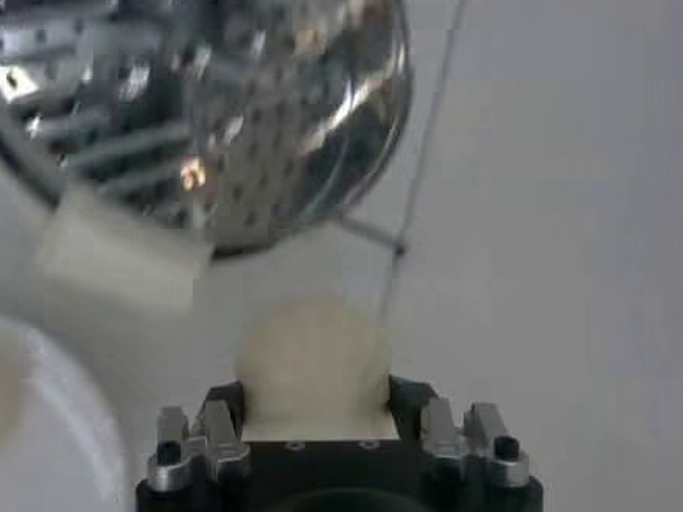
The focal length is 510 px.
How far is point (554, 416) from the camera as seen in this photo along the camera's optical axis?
700 mm

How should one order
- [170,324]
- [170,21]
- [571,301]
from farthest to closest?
[571,301], [170,324], [170,21]

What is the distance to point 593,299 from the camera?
0.779m

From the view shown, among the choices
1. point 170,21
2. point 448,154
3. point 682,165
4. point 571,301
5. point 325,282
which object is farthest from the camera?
point 682,165

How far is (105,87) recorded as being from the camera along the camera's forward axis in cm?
32.6

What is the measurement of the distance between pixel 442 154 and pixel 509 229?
13.7 centimetres

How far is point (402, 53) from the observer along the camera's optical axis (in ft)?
1.254

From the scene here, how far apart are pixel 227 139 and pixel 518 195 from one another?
47.3 centimetres

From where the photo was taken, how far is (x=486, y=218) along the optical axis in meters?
0.683

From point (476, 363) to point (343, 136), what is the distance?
1.236ft

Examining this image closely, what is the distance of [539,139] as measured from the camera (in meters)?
0.751

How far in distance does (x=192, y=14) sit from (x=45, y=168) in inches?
6.52

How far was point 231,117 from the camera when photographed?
37.4cm

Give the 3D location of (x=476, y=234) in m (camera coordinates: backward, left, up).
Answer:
(-0.665, -0.169, 0.027)

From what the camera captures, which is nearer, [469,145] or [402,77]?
[402,77]

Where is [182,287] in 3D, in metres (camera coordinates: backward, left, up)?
(-0.288, 0.091, -0.018)

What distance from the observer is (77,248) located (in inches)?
10.08

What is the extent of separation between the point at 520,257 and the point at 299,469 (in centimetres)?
61.3

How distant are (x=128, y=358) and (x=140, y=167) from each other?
7.67 inches

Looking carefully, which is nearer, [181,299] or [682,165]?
[181,299]

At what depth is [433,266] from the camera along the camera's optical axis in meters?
0.627

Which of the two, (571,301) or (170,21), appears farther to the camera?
(571,301)

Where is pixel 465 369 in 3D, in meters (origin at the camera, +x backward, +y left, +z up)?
(-0.631, -0.149, -0.138)
